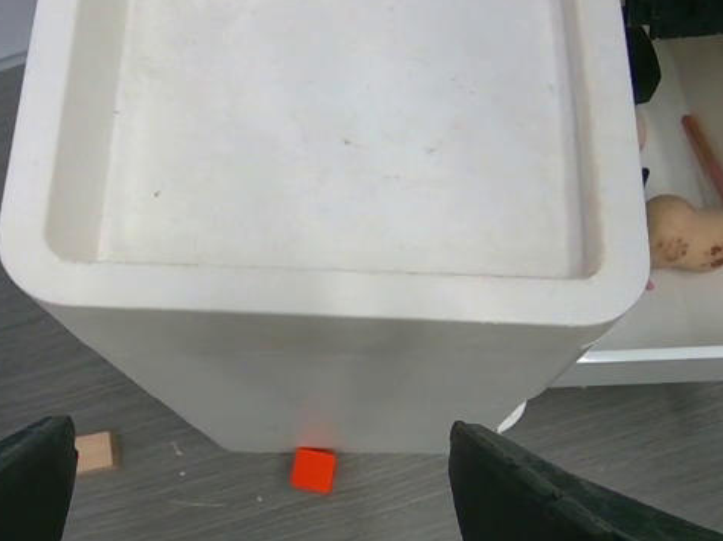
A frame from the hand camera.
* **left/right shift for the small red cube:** right by 1.1in
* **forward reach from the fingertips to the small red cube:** 5.2in
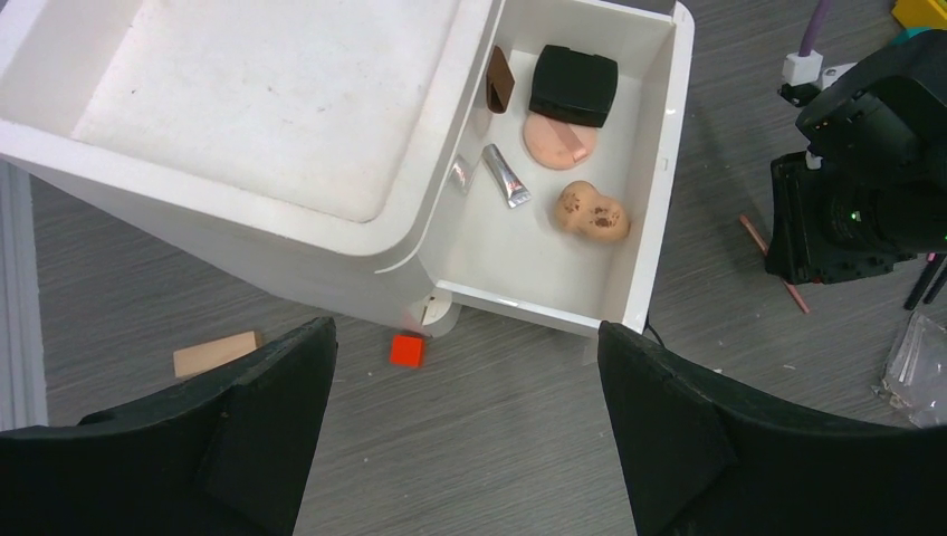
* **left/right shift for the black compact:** right by 3.2in
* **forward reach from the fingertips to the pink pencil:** 9.8in
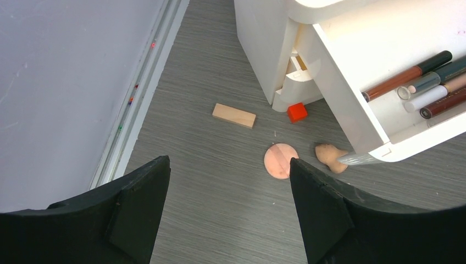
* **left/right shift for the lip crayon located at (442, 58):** right by 9.0in
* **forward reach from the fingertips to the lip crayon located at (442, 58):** 5.6in
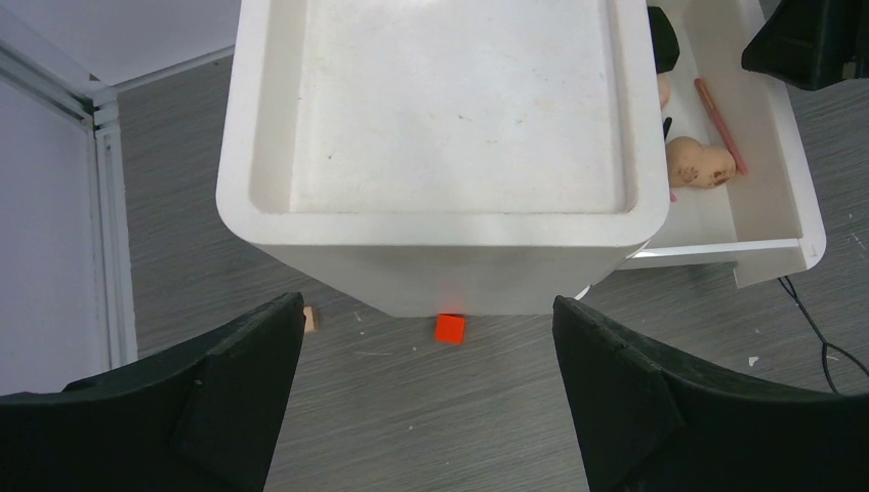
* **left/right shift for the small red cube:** right by 0.7in
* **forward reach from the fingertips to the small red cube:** 5.1in
